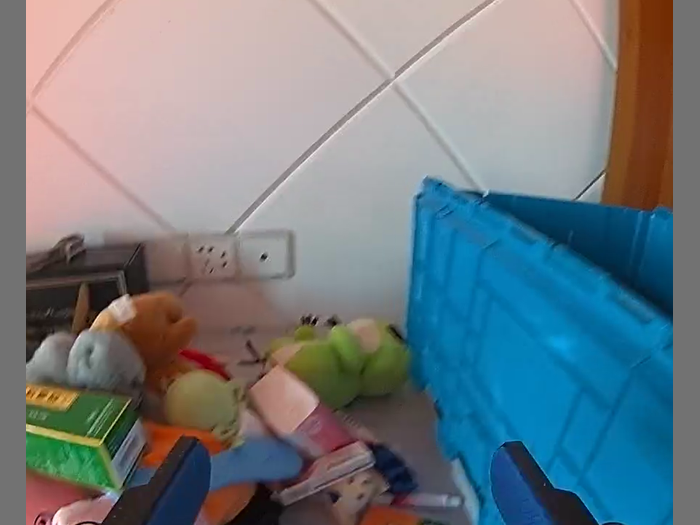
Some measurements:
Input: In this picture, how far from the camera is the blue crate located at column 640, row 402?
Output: 165 mm
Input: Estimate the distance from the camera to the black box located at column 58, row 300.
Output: 539 mm
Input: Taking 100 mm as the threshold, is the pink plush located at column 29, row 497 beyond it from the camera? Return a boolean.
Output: true
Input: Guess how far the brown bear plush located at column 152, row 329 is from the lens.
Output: 412 mm
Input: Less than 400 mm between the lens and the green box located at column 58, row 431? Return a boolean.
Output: true
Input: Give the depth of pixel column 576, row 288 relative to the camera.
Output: 234 mm
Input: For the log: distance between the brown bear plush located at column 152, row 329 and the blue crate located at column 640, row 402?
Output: 412 mm
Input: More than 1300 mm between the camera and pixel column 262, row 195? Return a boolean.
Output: false
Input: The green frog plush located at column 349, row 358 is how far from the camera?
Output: 524 mm
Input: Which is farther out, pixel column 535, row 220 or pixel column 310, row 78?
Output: pixel column 310, row 78
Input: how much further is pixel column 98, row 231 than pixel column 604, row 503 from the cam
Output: 481 mm
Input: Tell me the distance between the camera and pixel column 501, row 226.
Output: 332 mm
